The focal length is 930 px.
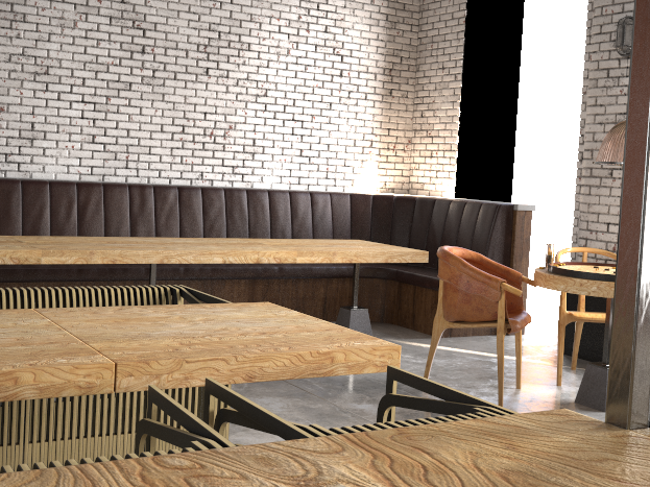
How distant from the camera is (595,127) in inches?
279

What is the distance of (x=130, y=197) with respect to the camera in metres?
7.74

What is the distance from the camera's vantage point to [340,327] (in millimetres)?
3469

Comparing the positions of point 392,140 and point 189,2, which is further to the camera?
point 392,140

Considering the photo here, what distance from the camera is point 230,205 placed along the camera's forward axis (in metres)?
8.19

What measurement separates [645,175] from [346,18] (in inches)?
329

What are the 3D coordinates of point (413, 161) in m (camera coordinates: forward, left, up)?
(9.71, -0.93, 0.87)

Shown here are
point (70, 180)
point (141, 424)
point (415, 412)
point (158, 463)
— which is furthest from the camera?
point (70, 180)

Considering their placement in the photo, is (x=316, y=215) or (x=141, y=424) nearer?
(x=141, y=424)

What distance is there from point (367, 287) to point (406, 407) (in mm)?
5543

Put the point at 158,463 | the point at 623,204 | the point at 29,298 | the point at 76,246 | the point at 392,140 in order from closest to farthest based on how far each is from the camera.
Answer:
the point at 158,463, the point at 623,204, the point at 29,298, the point at 76,246, the point at 392,140

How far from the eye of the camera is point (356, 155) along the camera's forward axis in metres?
9.40

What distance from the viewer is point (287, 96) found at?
8.93 metres

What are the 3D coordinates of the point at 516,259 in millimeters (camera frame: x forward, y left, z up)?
(8031, -1666, -134)

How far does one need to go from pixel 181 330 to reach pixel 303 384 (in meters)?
2.66

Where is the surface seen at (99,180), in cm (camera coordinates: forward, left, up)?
(797, 194, 54)

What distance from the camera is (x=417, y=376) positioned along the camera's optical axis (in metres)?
2.86

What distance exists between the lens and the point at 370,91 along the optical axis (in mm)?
9407

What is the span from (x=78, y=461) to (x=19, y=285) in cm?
329

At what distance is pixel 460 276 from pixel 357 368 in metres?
2.58

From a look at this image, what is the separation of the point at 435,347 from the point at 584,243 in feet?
6.38

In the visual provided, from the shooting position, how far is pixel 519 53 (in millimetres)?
9365

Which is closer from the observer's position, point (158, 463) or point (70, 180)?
point (158, 463)
